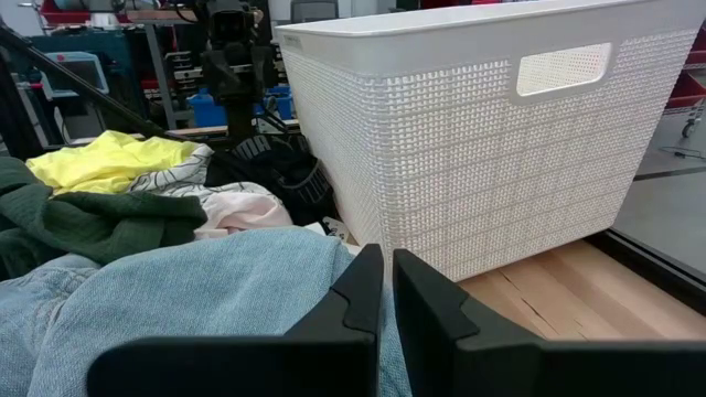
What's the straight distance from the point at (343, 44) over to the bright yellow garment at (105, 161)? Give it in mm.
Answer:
Around 394 mm.
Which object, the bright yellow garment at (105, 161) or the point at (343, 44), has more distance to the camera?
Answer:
The bright yellow garment at (105, 161).
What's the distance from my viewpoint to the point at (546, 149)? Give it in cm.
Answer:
Around 28.4 cm.
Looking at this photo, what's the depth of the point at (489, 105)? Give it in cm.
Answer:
Around 24.3 cm.
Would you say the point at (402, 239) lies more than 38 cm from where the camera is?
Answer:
No.
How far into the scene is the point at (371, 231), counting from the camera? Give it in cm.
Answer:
Around 31.3 cm.
